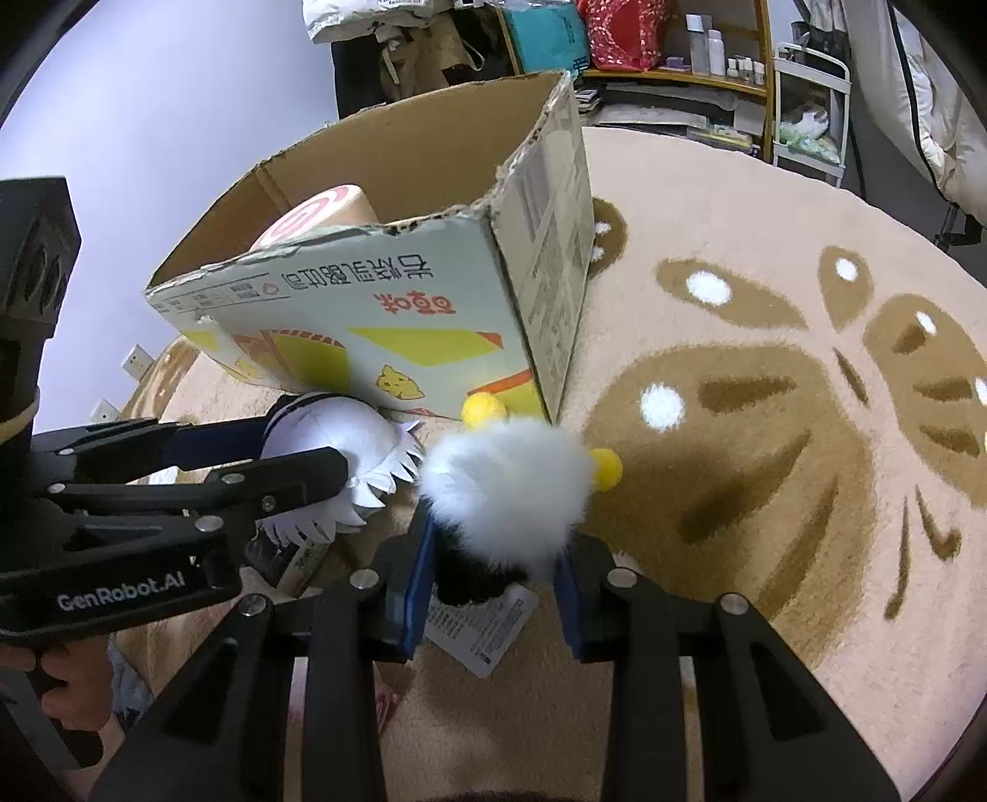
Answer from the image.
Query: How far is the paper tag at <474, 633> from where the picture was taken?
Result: 12.6 cm
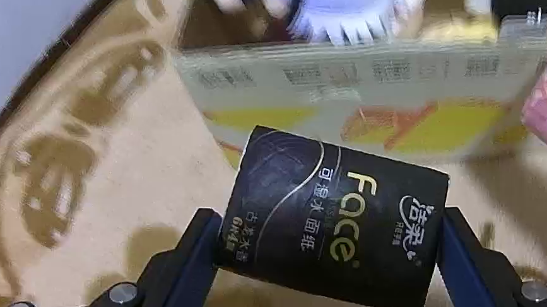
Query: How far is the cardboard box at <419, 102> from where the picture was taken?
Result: 18.9 cm
